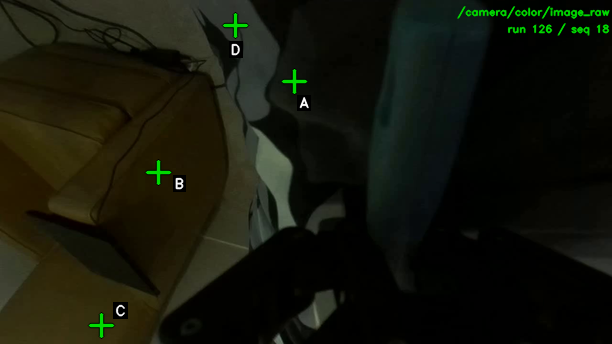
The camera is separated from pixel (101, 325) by 118.4 cm.
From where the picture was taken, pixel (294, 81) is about 13.9 cm away.
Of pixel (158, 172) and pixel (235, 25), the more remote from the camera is pixel (158, 172).
